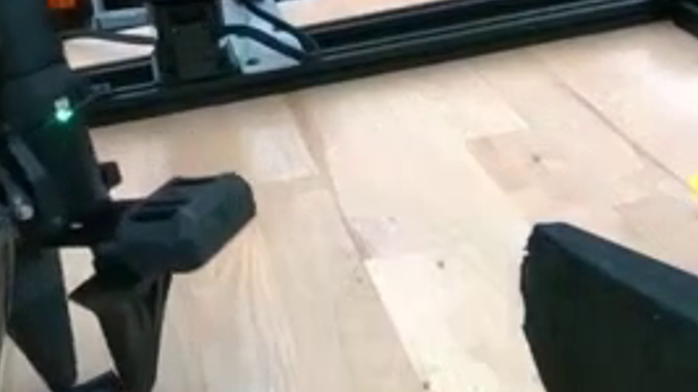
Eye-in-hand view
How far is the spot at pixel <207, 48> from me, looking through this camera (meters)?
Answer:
0.61 m
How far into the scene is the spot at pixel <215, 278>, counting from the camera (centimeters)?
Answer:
46 cm
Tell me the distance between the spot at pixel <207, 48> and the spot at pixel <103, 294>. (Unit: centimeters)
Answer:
31 cm
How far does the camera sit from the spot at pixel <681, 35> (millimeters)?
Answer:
668 mm
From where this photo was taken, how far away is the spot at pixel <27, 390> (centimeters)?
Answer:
39 cm
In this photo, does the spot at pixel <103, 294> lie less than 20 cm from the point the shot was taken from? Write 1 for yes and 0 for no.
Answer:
0
